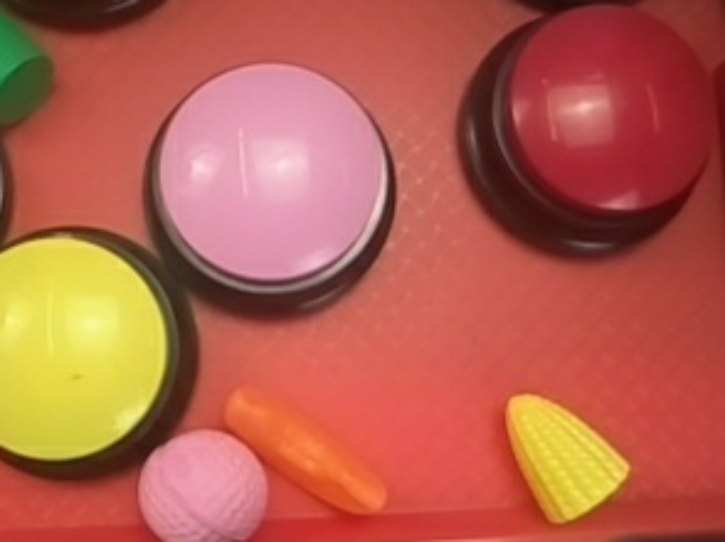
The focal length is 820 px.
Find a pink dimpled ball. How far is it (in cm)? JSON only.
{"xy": [203, 493], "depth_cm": 25.0}
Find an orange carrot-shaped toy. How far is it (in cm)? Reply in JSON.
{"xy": [309, 452], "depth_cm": 26.6}
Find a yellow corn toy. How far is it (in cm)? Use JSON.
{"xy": [565, 457], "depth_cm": 27.0}
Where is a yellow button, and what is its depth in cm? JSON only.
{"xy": [60, 346], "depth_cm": 24.7}
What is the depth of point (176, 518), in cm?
25.1
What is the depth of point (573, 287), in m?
0.288
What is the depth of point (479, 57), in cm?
29.1
